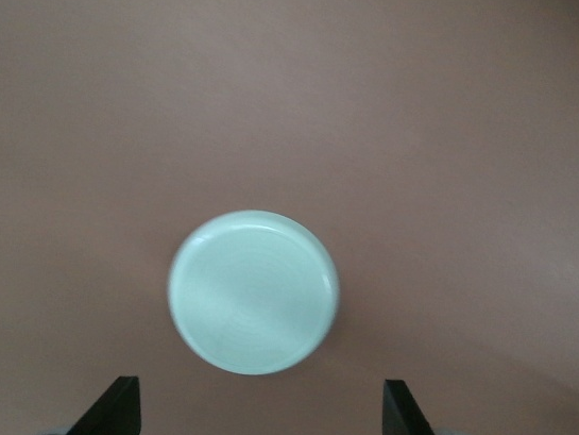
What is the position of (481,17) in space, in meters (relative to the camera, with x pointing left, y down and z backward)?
(-0.189, -0.196, -0.408)

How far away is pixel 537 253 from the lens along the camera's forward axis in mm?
443

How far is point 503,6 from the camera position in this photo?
407mm

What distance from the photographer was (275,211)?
432mm

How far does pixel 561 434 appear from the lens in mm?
473

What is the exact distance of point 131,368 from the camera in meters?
0.452

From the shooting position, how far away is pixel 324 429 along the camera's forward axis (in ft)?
1.532

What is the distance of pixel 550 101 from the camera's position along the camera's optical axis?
0.421m

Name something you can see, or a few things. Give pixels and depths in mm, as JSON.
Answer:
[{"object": "green plate", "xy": [252, 290], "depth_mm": 425}]

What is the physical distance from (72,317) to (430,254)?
15.50 inches

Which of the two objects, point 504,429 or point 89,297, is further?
point 504,429

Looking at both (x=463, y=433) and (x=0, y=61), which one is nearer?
(x=0, y=61)

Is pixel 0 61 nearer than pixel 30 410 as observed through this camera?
Yes

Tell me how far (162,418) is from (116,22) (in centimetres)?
42.3

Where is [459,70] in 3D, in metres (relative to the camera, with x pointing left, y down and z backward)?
(-0.170, -0.147, -0.415)

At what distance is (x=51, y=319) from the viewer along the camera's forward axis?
0.441 m

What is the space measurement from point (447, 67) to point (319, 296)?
264 mm

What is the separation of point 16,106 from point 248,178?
0.241 m
